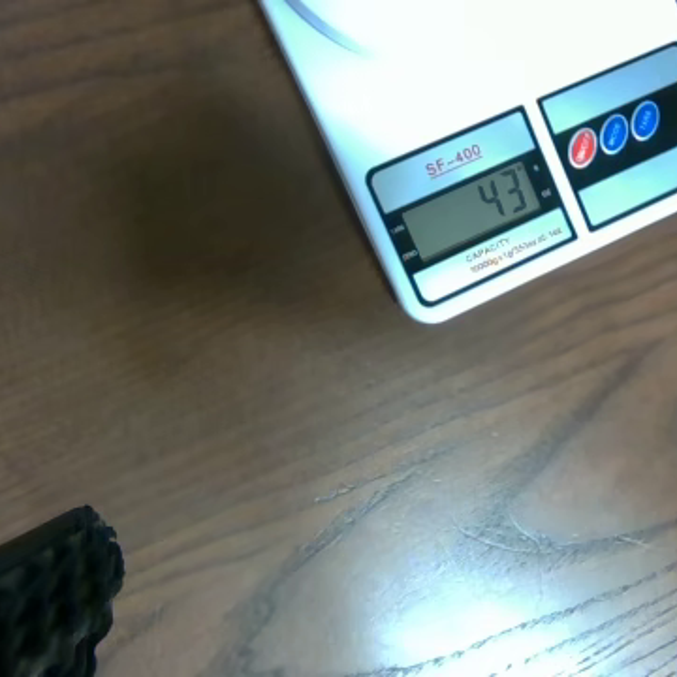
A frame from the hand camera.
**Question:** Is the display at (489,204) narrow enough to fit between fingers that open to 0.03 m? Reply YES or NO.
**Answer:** YES.

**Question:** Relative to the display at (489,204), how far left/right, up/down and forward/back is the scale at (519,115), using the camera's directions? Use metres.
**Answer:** Right: 0.012 m, up: 0.034 m and forward: 0.001 m.

